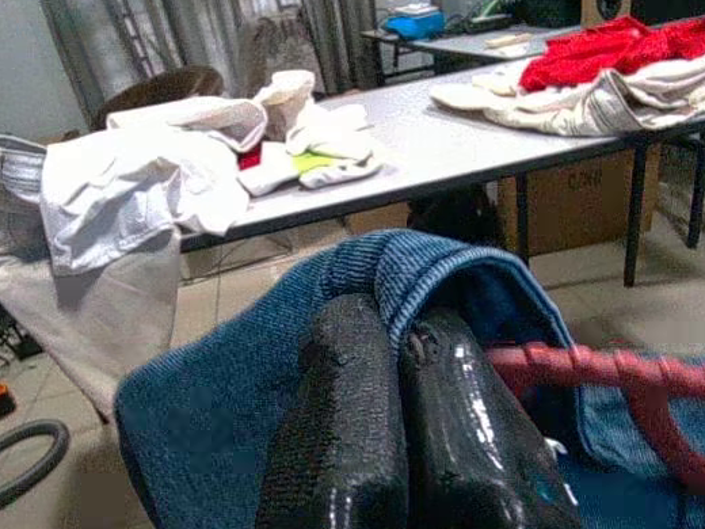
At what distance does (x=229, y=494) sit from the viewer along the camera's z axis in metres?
0.11

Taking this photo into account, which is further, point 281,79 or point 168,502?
point 281,79

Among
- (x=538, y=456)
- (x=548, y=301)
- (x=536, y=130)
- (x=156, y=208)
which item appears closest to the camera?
(x=538, y=456)

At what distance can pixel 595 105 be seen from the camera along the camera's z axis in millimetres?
720

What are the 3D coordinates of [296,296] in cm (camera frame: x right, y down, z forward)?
(-1.1, 0.7, 11.1)

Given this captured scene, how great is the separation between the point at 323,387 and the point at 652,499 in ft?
0.26

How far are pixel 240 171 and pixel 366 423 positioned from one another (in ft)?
2.35

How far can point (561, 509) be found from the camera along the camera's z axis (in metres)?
0.06

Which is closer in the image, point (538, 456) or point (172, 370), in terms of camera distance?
point (538, 456)

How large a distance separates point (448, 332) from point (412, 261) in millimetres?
15

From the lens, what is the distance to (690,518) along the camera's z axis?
10.5cm

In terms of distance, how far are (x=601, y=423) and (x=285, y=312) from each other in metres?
0.07

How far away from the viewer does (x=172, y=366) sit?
12.4cm

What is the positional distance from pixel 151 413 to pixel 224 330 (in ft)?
0.09

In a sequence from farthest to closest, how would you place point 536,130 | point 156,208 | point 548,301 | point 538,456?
point 536,130 > point 156,208 > point 548,301 > point 538,456

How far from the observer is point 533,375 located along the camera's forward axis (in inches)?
3.79

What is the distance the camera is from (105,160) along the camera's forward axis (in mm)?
611

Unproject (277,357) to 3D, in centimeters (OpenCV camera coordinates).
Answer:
(-1.5, 1.9, 11.2)

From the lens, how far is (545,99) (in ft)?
2.69

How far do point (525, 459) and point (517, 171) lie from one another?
0.69 metres

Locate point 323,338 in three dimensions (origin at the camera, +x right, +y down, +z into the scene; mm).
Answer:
(-4, 10, 75)

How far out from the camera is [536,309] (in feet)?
0.32
